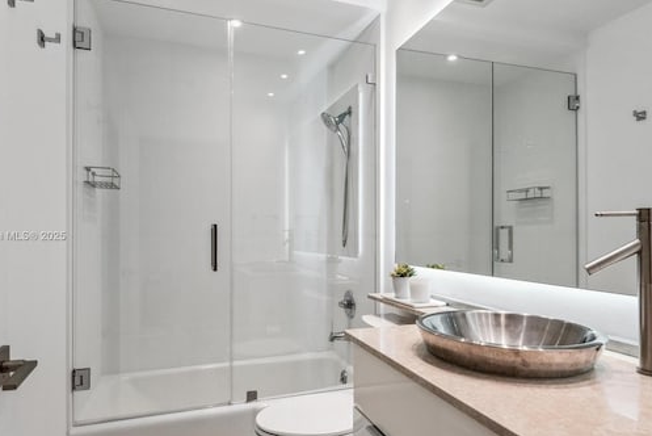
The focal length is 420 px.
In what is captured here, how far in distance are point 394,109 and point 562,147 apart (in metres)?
1.11

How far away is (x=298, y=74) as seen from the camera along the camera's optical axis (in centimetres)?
273

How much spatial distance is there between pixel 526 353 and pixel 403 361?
0.88 feet

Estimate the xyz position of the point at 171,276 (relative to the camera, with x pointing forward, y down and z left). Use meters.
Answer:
(2.60, 0.37, 0.98)

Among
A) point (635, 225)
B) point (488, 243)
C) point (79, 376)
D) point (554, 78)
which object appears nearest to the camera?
point (635, 225)

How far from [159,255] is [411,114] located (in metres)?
1.70

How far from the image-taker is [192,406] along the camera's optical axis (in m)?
2.12

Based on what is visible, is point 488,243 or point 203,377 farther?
point 203,377

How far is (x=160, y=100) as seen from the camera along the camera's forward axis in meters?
2.59

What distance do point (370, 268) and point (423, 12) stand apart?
4.54 ft

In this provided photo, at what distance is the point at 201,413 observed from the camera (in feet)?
6.62

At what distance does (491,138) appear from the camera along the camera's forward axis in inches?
66.0

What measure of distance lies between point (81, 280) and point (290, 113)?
1556mm

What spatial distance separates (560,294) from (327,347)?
1.63 metres

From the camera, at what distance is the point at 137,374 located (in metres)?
2.42

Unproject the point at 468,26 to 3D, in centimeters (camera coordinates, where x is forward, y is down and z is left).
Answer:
(178, -78, -59)

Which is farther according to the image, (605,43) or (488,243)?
(488,243)

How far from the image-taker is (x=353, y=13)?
2452 mm

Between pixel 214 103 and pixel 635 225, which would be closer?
pixel 635 225

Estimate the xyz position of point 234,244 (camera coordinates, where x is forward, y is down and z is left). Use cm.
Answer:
(260, 17, 58)

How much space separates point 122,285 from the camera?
2.46 m

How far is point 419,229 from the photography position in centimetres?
210

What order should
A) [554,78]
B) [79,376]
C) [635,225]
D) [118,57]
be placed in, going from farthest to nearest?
1. [118,57]
2. [79,376]
3. [554,78]
4. [635,225]
